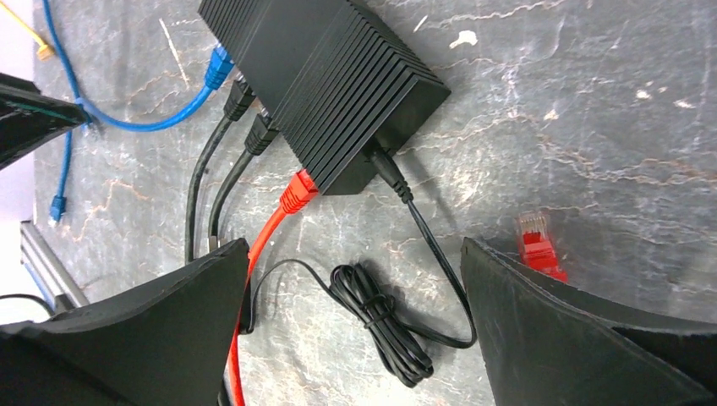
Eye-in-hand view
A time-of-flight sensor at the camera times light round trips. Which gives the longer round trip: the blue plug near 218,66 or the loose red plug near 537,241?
The blue plug.
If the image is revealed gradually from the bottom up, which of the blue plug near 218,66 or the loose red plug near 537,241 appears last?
The blue plug.
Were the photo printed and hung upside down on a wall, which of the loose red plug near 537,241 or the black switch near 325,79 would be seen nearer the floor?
The black switch.
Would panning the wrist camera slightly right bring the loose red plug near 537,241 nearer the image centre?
Yes.
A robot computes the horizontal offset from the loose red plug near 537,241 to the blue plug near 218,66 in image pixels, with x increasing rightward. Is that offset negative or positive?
Negative.
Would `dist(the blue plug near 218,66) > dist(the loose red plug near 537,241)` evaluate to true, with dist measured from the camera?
Yes.
